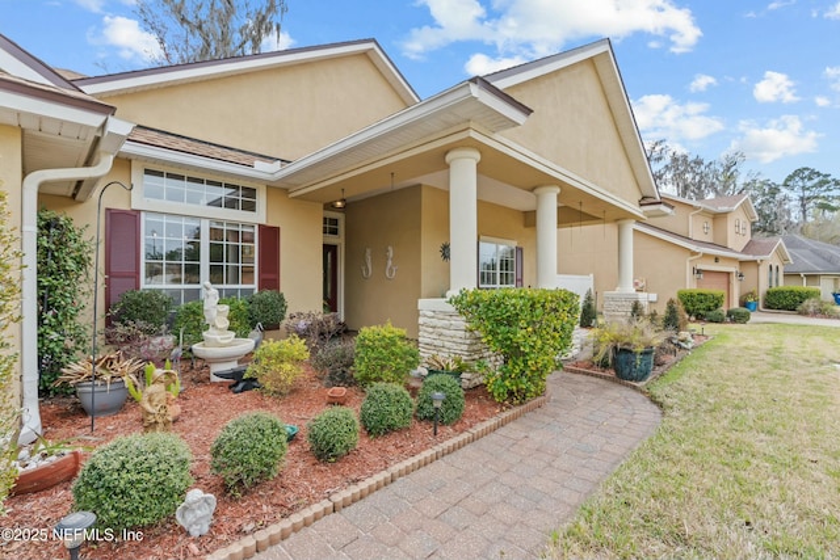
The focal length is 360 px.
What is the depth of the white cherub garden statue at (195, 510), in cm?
214.1
